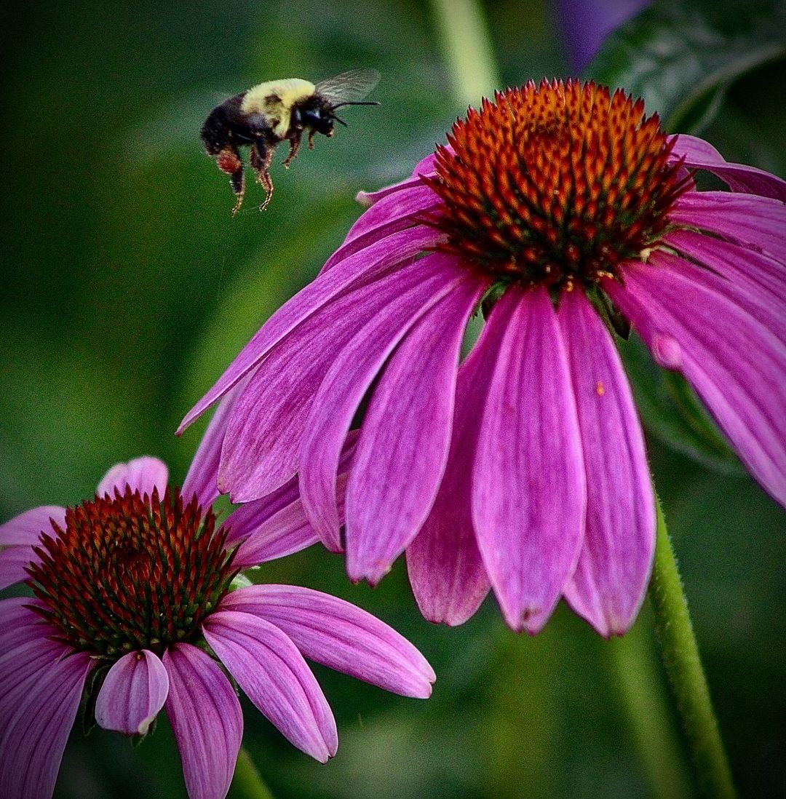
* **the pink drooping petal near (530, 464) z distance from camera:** 16.1 centimeters
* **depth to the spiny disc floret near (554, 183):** 18.2 centimeters
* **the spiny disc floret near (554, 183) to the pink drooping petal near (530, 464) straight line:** 3.9 centimeters
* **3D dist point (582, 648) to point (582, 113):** 8.4 centimeters
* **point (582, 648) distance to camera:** 23.0 centimeters
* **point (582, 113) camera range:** 18.9 centimeters
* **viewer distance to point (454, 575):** 17.3 centimeters
